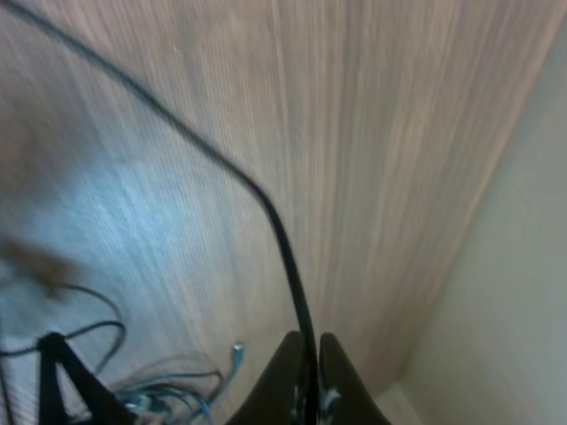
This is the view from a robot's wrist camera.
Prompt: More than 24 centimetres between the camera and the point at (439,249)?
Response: yes

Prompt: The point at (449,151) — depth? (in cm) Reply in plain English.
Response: The camera sees the point at (449,151) at a depth of 37.9 centimetres.

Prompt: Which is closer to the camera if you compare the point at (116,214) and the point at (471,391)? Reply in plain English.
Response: Looking at the point at (116,214) and the point at (471,391), what sits nearer the lens is the point at (116,214).

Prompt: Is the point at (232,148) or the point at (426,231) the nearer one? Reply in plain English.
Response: Between the point at (232,148) and the point at (426,231), the one more in the foreground is the point at (232,148).

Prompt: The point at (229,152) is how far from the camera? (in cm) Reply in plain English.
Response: The point at (229,152) appears at a camera distance of 26.2 centimetres.

